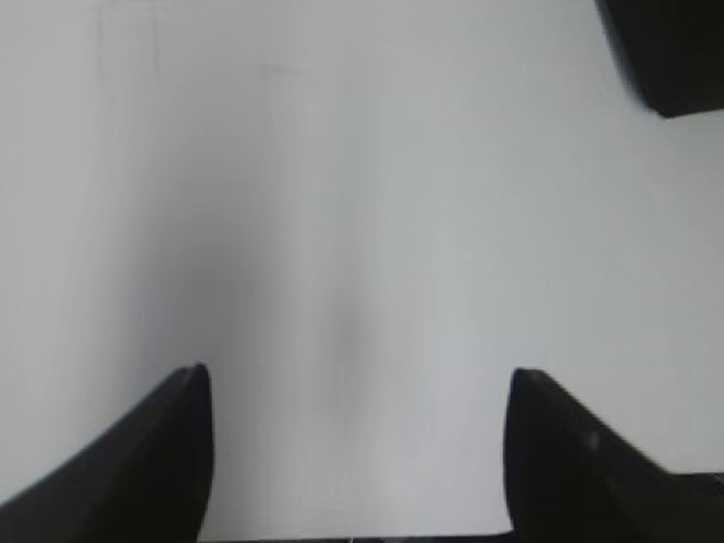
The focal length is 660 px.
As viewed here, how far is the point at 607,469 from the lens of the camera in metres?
0.086

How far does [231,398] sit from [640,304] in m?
0.183

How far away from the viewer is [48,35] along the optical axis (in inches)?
11.90

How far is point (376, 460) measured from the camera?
0.294 meters

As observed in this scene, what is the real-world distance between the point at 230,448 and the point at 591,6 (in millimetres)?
256

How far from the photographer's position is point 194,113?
301mm

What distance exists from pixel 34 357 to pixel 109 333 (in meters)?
0.035

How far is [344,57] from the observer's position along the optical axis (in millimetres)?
302

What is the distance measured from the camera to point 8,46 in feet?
0.991

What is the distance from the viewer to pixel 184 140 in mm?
301

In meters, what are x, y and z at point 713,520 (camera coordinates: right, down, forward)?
(0.038, 0.027, 0.075)

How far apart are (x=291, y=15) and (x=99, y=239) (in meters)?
0.135

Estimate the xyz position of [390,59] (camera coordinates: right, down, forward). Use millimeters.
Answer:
(13, -97, 302)

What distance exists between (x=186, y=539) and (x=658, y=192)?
0.853 feet

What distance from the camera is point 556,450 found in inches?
3.76

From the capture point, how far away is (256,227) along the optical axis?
0.981ft

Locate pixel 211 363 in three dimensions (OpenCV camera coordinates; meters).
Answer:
(-0.067, 0.041, 0.297)

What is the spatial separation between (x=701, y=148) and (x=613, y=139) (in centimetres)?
3.8
